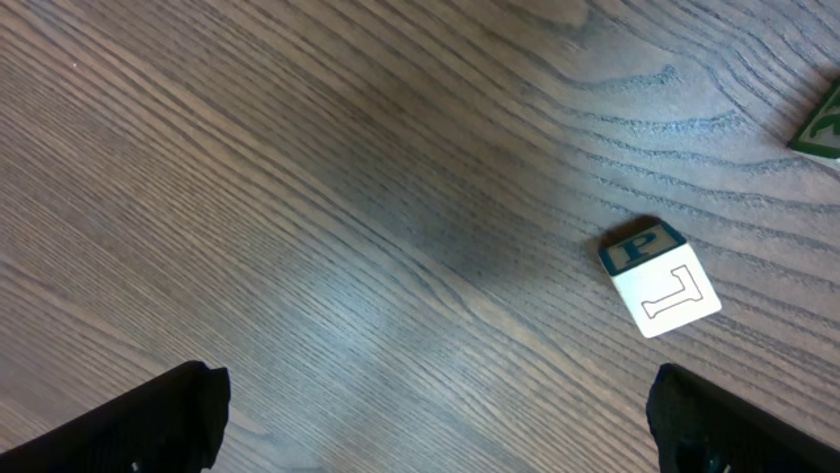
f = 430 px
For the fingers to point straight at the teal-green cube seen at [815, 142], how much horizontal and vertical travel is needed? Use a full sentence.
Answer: Before approaching the teal-green cube seen at [815, 142], the arm must first move 138 mm to the right and 37 mm up.
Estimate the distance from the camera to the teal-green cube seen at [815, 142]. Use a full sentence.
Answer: Relative to the camera, the teal-green cube seen at [815, 142] sits at a depth of 147 mm.
